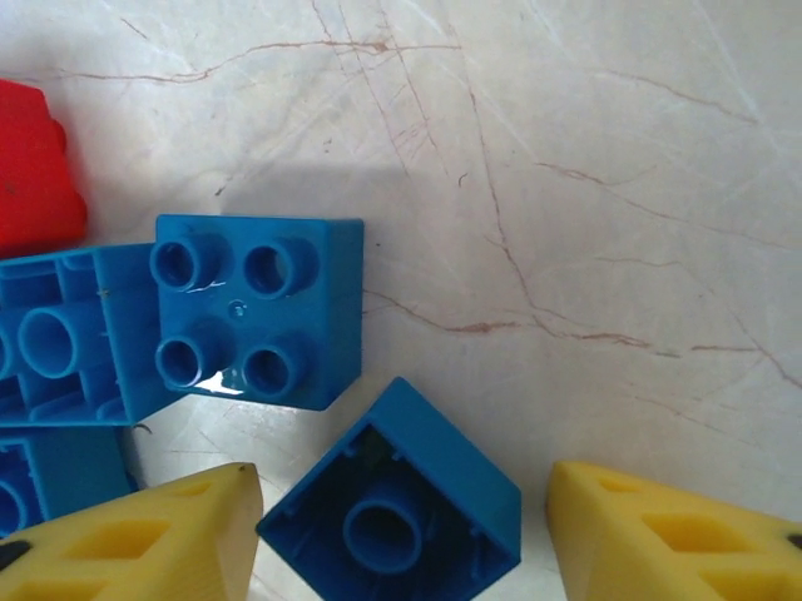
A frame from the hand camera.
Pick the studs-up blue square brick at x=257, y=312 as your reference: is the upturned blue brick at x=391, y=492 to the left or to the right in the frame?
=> Right
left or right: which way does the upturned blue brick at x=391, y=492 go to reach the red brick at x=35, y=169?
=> Left
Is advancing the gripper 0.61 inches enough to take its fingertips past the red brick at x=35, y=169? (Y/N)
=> N
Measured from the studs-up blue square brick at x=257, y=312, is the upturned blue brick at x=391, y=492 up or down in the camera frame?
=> Down
